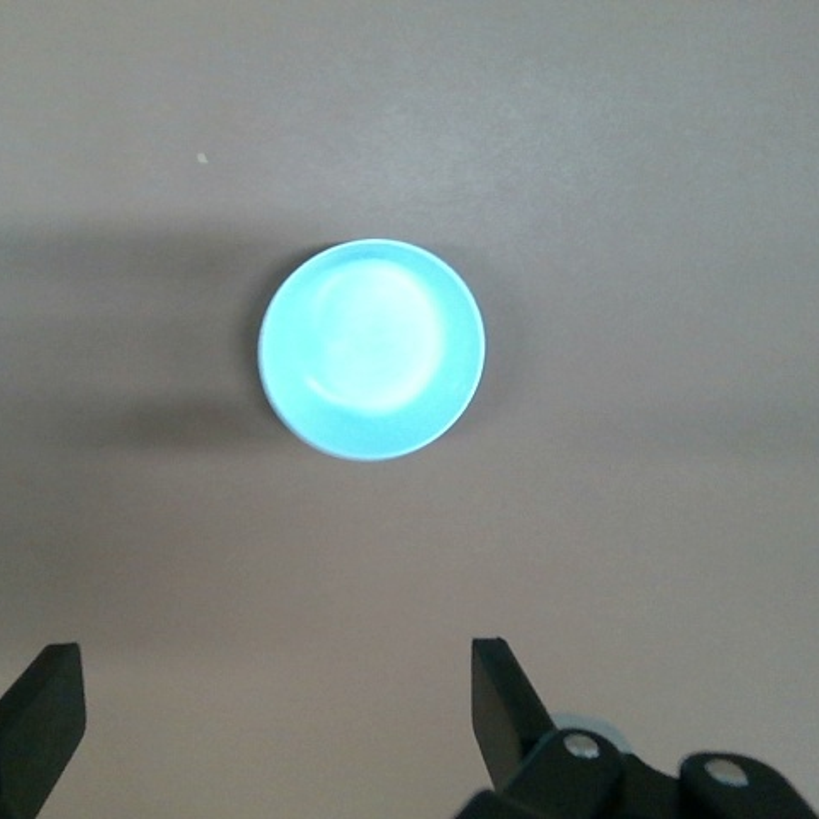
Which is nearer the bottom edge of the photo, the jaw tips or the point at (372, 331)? the jaw tips
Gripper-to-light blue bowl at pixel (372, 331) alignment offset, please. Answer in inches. right by 1.7 in, up by 3.2 in
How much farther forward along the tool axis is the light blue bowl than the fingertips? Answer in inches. around 9.1 in
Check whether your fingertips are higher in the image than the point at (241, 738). yes
